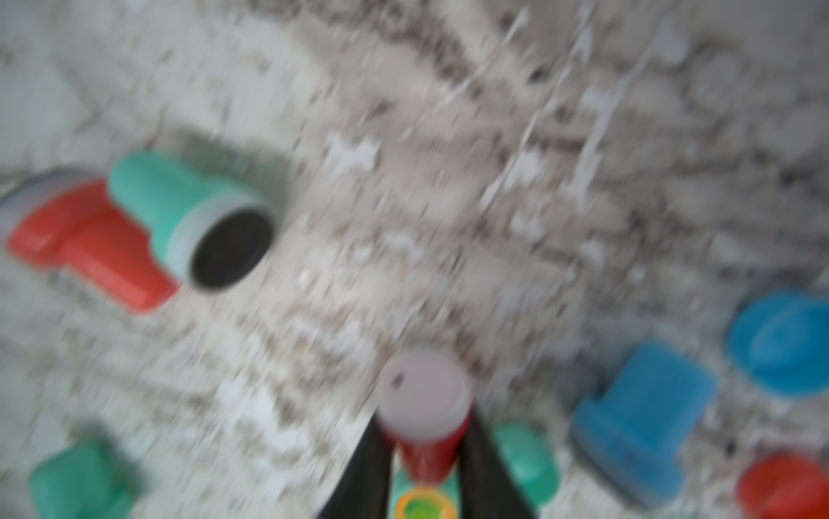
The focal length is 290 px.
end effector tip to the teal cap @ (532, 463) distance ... 3.9 centimeters
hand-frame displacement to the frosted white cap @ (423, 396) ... 0.1 centimeters to the right / 2.4 centimeters up / 1.0 centimeters back
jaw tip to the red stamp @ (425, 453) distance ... 2.1 centimeters
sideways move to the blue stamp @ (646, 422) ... 5.8 centimeters to the right
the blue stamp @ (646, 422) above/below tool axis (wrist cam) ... 2.0 centimeters up
